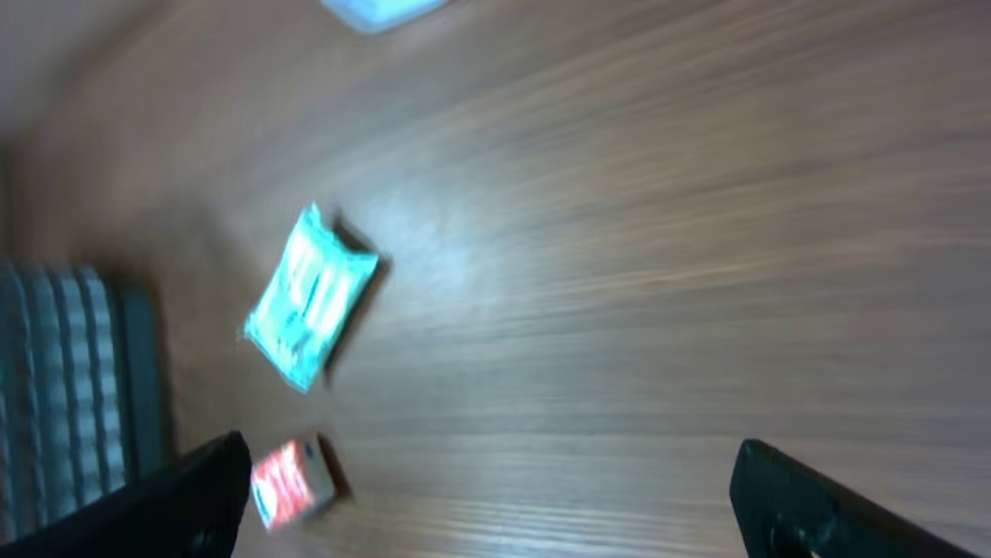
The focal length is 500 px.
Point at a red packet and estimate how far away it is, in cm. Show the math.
Pixel: (294, 490)
Edges: (277, 449), (304, 517)
Span in pixels = √((304 - 277)² + (517 - 449)²) = 73 px
Physical span ≈ 5.9 cm
Distance = focal length × physical span / span in pixels = 500 × 5.9 / 73 = 40.4 cm
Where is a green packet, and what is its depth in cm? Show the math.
Pixel: (298, 318)
Edges: (273, 362), (340, 239)
Span in pixels = √((340 - 273)² + (362 - 239)²) = 140 px
Physical span ≈ 11.5 cm
Distance = focal length × physical span / span in pixels = 500 × 11.5 / 140 = 41.1 cm
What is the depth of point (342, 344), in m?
0.420
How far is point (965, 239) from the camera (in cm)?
22.9
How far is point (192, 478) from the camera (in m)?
0.077
